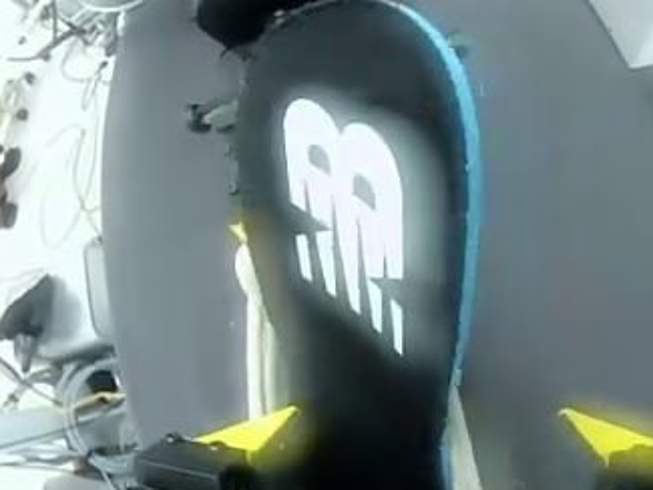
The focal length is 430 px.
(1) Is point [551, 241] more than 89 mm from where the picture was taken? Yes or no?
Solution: Yes
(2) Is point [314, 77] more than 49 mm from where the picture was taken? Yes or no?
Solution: Yes
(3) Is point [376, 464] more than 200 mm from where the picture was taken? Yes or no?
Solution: No
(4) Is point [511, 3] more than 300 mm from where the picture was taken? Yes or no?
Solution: No
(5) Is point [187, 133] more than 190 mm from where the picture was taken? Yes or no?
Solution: Yes
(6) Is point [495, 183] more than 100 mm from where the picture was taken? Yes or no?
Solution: Yes
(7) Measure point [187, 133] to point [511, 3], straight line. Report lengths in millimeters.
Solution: 234
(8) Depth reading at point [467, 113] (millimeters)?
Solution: 69
